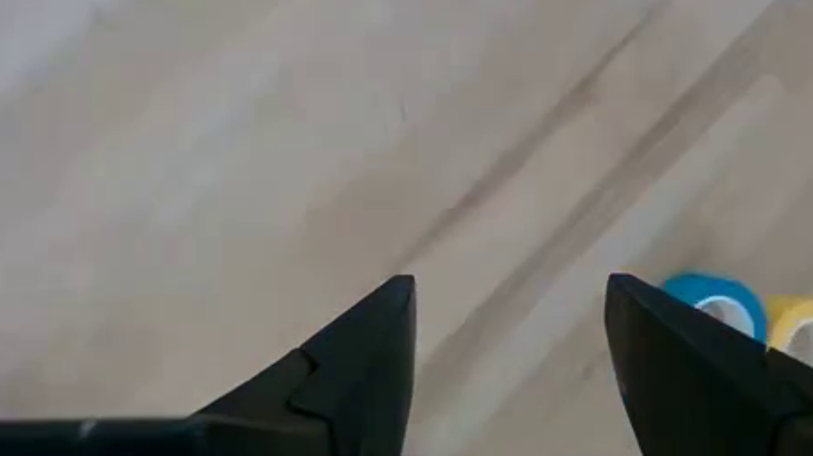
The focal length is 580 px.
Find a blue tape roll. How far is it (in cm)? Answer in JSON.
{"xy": [711, 293], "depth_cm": 31.0}
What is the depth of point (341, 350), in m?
0.074
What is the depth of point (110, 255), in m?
0.277
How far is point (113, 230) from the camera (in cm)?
27.8
